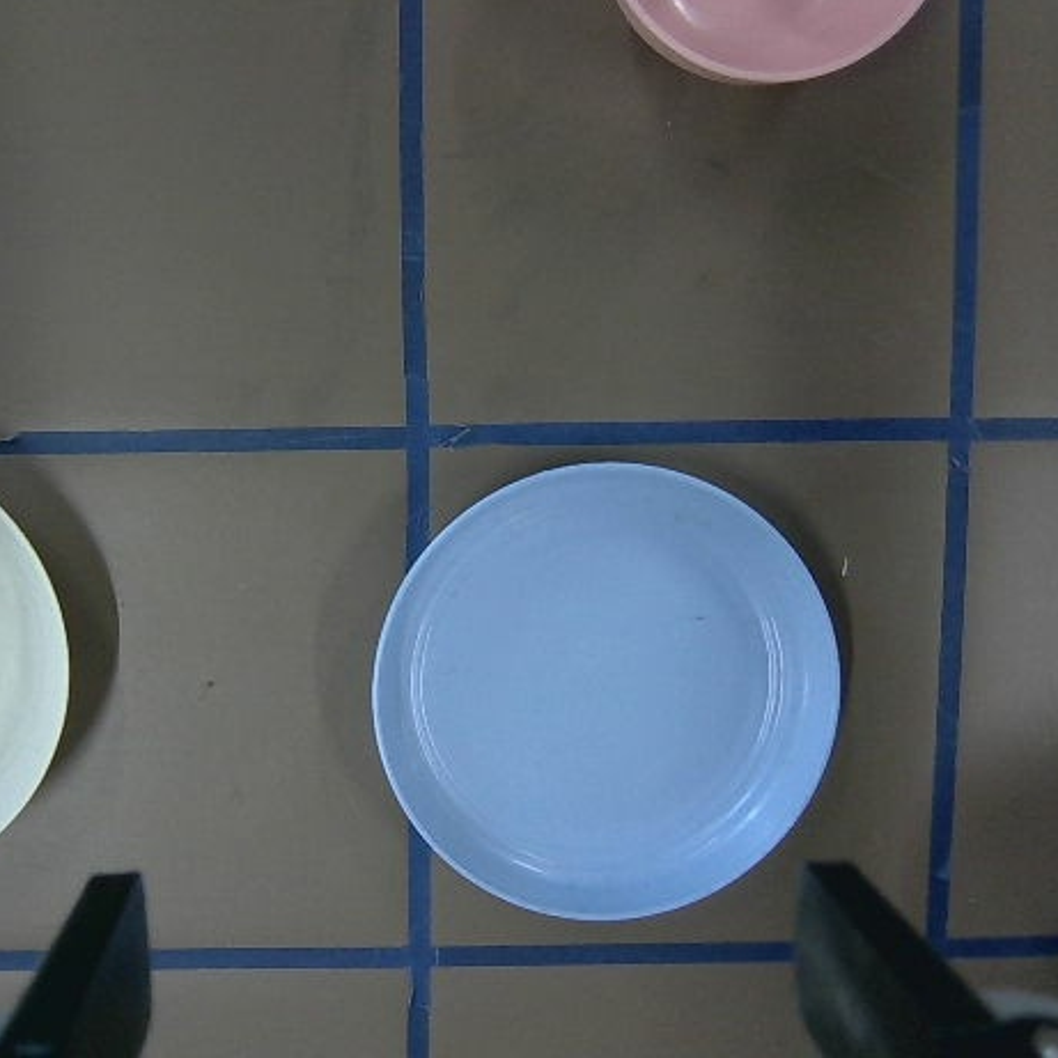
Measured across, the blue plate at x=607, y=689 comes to 20.0 centimeters.
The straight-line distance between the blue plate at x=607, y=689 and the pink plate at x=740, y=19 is 29.2 centimeters.
